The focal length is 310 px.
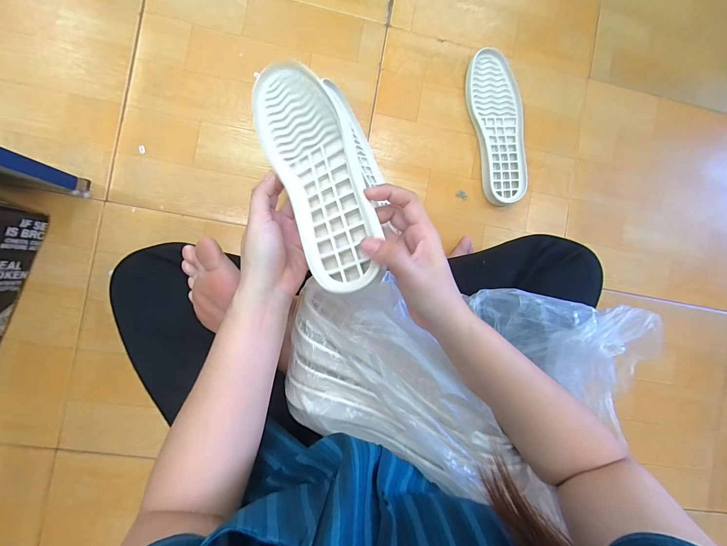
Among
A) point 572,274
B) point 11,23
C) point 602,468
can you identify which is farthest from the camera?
point 11,23

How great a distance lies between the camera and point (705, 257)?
2.020ft

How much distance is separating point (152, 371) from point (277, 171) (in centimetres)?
30.8

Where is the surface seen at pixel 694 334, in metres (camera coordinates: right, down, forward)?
(0.625, 0.115, 0.591)

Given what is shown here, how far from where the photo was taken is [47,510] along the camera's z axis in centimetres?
49.7

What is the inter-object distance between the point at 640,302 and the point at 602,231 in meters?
0.147

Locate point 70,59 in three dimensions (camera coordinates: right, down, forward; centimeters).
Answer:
(-46.4, -33.8, 49.6)

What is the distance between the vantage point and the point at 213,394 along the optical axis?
0.278 m

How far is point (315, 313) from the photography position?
35.4cm

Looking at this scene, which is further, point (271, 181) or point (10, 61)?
point (10, 61)

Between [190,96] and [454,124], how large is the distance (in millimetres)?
459

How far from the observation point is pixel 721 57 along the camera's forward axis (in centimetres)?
64.6

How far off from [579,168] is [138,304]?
0.777 meters

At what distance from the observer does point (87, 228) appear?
19.91 inches

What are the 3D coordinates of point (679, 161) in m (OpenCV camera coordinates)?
(0.620, -0.218, 0.614)

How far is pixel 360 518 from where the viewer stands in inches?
8.54

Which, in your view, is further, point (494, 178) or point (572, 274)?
point (494, 178)

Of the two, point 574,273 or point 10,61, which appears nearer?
point 574,273

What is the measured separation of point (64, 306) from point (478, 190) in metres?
0.727

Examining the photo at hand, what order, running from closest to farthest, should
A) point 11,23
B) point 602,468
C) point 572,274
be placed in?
point 602,468, point 572,274, point 11,23

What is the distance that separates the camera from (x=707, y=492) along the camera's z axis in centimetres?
61.0

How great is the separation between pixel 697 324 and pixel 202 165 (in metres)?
0.945

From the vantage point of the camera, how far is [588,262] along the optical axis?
403 mm
